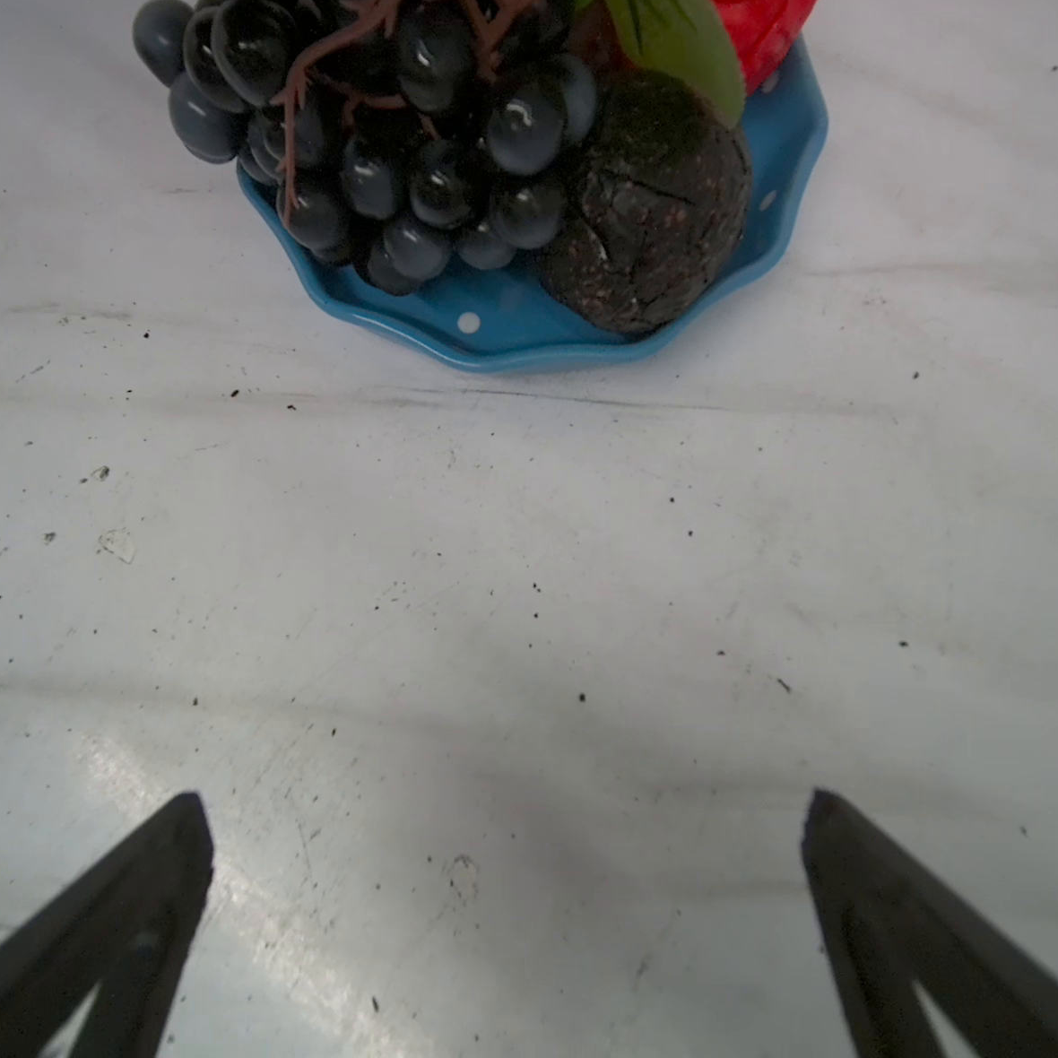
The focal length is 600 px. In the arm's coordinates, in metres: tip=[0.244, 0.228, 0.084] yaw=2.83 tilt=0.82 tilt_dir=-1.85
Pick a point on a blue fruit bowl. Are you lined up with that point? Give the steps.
Blue fruit bowl: at (485, 320)
Where the gripper would land if it went straight down: (515, 800)
Error right in the image ≈ -0.010 m
Error up in the image ≈ 0.132 m
Image right, in the arm's axes = (cos(yaw), sin(yaw)) = (cos(2.83), sin(2.83)) = (-0.952, 0.307)
Image up, in the arm's axes = (-sin(yaw), cos(yaw)) = (-0.307, -0.952)
Move = error right · image right + error up · image up = -0.010 · (-0.952, 0.307) + 0.132 · (-0.307, -0.952) = (-0.031, -0.129) m
Goal = tip + move = (0.244, 0.228) + (-0.031, -0.129) = (0.213, 0.099) m
Distance to move = √((-0.031)² + (-0.129)²) = 0.133 m
Lined up (within 0.02 m)? 0.133 ≥ 0.02, so no
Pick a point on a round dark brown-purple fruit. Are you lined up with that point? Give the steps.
Round dark brown-purple fruit: at (659, 181)
Where the gripper would land if it went straight down: (515, 800)
Error right in the image ≈ 0.035 m
Error up in the image ≈ 0.131 m
Image right, in the arm's axes = (cos(yaw), sin(yaw)) = (cos(2.83), sin(2.83)) = (-0.952, 0.307)
Image up, in the arm's axes = (-sin(yaw), cos(yaw)) = (-0.307, -0.952)
Move = error right · image right + error up · image up = 0.035 · (-0.952, 0.307) + 0.131 · (-0.307, -0.952) = (-0.074, -0.114) m
Goal = tip + move = (0.244, 0.228) + (-0.074, -0.114) = (0.170, 0.114) m
Distance to move = √((-0.074)² + (-0.114)²) = 0.136 m
Lined up (within 0.02 m)? 0.136 ≥ 0.02, so no
